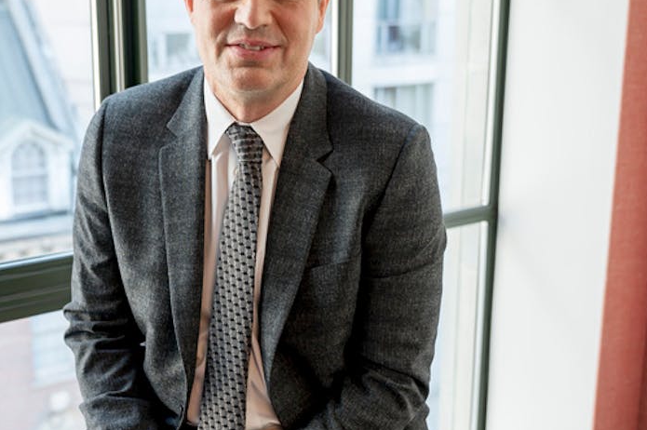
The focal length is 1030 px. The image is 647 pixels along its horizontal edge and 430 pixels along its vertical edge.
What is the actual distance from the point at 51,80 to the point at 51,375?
673 mm

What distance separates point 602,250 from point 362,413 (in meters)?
1.70

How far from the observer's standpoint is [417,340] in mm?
1577

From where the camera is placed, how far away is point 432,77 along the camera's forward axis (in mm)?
3131

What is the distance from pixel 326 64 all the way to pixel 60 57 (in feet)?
2.62

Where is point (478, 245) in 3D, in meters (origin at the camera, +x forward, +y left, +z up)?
(3.31, -0.49, -0.10)

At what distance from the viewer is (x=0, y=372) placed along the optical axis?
7.25 feet

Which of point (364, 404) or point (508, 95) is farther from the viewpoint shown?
point (508, 95)

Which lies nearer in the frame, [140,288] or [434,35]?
[140,288]

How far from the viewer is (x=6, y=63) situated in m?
2.16

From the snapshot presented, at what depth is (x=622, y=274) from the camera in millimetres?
3096

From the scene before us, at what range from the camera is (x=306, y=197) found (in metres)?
1.56

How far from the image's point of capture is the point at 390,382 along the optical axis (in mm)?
1552

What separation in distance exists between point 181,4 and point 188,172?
0.93 meters

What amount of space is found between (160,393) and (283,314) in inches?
10.5

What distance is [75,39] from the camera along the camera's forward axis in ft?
7.36

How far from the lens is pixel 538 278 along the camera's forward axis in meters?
3.24

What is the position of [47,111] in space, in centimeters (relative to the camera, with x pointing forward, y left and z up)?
(223, 61, 23)

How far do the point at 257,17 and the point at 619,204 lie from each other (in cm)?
179

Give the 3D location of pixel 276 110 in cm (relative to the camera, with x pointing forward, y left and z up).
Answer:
(160, 7, 16)
